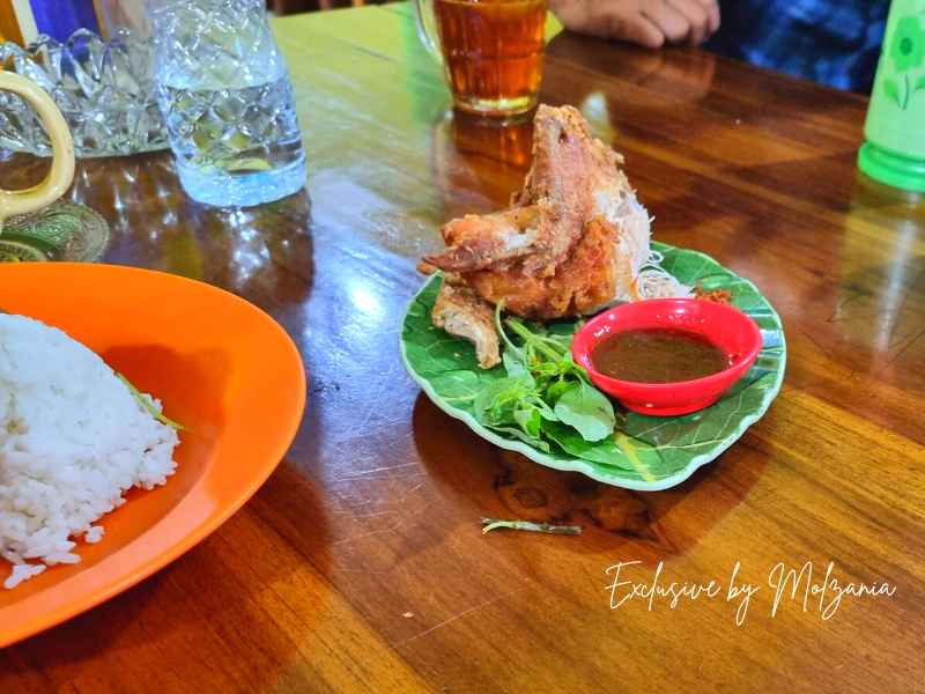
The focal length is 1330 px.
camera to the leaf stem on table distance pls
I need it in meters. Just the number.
0.596

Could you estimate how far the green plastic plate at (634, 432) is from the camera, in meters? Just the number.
0.624

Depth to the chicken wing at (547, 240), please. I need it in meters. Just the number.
0.702

